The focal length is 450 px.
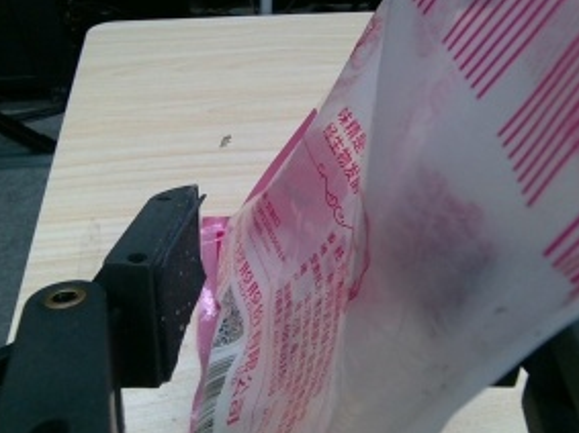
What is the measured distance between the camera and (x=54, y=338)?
0.062 m

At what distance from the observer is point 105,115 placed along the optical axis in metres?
0.318

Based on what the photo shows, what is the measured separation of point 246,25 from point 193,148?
210 mm

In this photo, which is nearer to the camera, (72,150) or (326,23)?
(72,150)

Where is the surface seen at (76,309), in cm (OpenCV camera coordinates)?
(-3.3, 1.4, 6.8)

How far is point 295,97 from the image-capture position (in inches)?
13.73

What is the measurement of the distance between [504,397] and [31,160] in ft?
4.380

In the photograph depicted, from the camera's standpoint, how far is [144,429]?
168mm

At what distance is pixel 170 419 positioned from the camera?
0.564 feet

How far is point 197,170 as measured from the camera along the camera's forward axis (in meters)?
0.279

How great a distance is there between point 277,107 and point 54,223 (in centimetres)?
17.7

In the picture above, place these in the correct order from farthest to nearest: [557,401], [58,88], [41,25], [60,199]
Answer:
[58,88], [41,25], [60,199], [557,401]

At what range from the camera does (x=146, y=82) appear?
353 millimetres

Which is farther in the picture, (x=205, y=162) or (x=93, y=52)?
(x=93, y=52)

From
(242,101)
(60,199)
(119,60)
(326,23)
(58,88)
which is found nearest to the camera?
(60,199)

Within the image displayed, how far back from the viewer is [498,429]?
6.99 inches

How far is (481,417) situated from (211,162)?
20.3 cm

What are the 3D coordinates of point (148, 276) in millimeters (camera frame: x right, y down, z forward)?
(-24, 10, 75)

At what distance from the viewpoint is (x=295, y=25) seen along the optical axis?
450 millimetres

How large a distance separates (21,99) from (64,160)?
1235mm

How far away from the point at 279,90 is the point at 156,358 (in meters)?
0.303

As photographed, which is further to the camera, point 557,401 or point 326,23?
point 326,23

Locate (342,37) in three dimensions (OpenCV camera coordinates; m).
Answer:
(0.051, -0.174, 0.434)
